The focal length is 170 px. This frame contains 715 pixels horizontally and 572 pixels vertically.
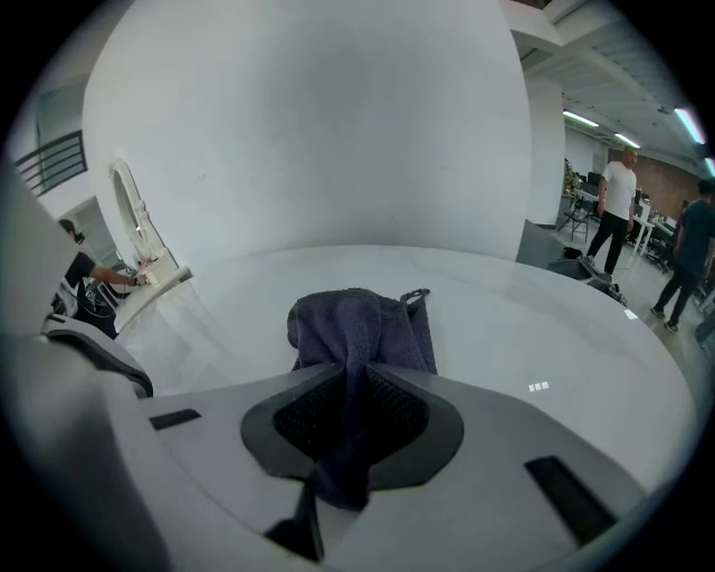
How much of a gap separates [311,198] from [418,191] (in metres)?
0.214

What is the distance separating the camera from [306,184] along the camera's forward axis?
1.018ft

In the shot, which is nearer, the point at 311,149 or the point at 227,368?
the point at 227,368

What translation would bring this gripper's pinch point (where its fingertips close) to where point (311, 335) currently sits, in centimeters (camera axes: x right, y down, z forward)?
(-2.8, -1.4, 1.5)

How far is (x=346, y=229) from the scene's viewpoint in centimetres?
34.5

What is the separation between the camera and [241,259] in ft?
1.335

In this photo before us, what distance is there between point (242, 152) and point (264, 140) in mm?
69

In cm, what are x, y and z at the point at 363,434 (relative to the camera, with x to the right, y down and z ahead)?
(0.4, 10.3, 9.4)

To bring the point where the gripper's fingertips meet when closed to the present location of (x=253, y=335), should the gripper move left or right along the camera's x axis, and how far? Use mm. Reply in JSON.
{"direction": "left", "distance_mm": 114}

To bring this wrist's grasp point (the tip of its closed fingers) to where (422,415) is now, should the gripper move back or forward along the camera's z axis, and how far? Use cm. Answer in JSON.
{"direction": "back", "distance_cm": 5.0}

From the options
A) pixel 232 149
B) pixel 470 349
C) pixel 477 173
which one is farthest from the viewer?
pixel 232 149

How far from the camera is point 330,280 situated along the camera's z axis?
23.0cm

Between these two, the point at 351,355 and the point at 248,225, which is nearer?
the point at 351,355

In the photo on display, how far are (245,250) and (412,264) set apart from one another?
47.9cm

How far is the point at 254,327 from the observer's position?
7.19 inches

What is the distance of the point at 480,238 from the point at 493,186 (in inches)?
4.17

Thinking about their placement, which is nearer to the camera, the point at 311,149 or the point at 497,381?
the point at 497,381

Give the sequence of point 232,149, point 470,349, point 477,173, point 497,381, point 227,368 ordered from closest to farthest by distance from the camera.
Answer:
point 497,381 < point 470,349 < point 227,368 < point 477,173 < point 232,149

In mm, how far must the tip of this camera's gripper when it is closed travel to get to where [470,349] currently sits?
98

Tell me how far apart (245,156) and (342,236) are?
30.3 centimetres

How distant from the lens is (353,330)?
0.112 meters

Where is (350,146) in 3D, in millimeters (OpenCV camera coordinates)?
(-14, -248, 255)

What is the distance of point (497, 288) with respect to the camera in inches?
6.14

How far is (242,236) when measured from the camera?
42.2 centimetres

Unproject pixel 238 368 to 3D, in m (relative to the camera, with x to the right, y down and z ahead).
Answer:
(-0.120, 0.085, 0.139)

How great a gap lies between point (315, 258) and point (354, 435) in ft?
0.866

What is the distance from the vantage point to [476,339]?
0.121 meters
